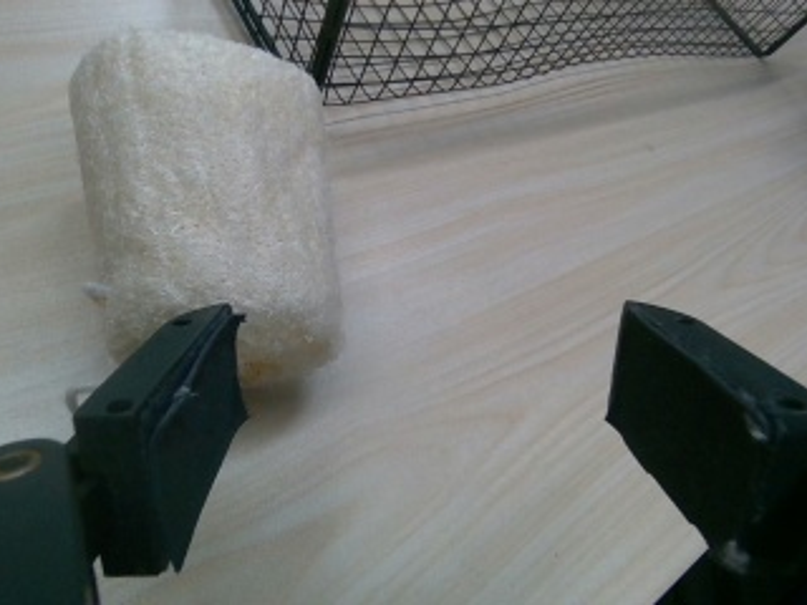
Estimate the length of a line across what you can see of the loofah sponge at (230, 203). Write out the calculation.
Real size ≈ 5.5 cm
Opposite edges: (89, 217), (325, 195)
Apparent size = sqrt((325 - 89)^2 + (217 - 195)^2) = 237 px
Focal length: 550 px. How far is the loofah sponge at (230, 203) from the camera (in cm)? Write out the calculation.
Distance = focal length * real size / apparent size = 550 * 5.5 / 237 = 12.8 cm
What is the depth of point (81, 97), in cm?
12.9
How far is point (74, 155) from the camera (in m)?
0.179
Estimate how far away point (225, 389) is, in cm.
9.0
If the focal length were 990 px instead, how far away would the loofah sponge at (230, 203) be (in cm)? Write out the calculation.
Distance = focal length * real size / apparent size = 990 * 5.5 / 237 = 23.0 cm
